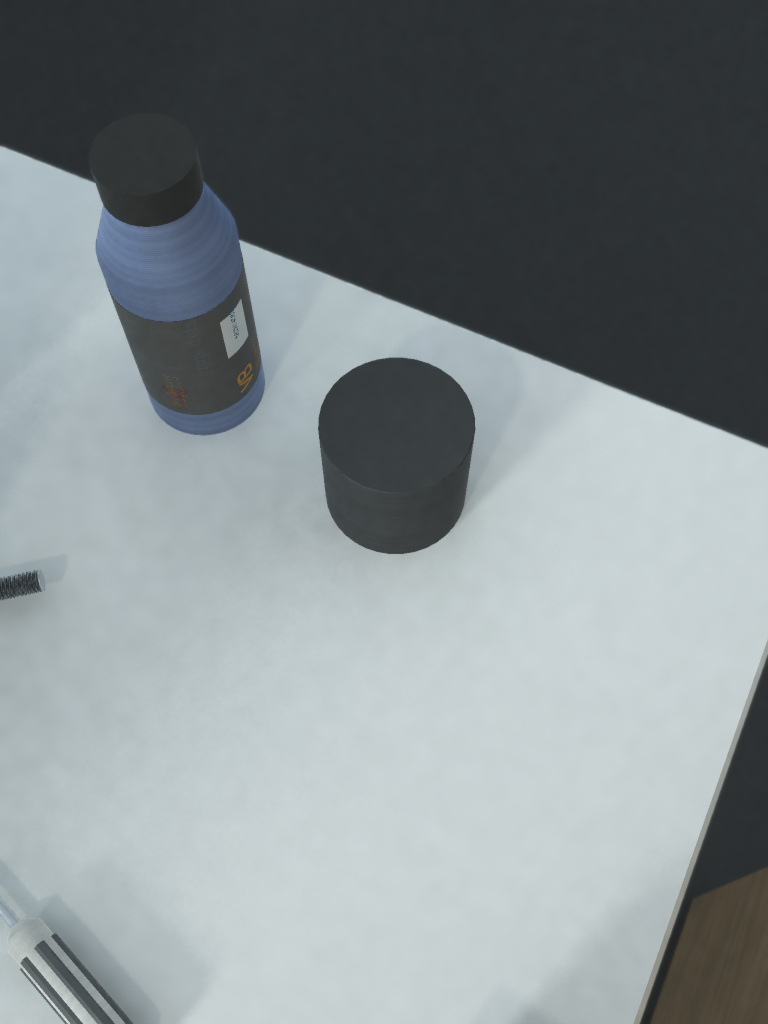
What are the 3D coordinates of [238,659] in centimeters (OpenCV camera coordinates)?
(-4.9, 5.0, 36.9)

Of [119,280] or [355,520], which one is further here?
[355,520]

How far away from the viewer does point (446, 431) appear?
35.0 cm

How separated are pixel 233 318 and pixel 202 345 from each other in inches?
0.53

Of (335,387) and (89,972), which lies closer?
(89,972)

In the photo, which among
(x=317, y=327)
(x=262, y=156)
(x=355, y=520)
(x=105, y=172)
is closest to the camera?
(x=105, y=172)

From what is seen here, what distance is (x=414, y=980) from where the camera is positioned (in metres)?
0.326

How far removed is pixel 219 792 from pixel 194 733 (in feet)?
0.070

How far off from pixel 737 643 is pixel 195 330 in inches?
8.18

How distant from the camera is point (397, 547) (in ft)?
1.245

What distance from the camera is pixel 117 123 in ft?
1.018

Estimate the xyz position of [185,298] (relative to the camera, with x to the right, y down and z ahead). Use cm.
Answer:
(-6.0, -6.5, 33.2)

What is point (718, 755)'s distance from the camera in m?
0.355

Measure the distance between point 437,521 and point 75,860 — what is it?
0.158m

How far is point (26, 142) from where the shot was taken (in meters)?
1.565

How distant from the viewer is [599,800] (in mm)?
349

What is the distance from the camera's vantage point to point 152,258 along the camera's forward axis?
32.0 cm

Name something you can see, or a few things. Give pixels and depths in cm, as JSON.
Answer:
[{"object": "bottle", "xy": [176, 275], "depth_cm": 32.5}]
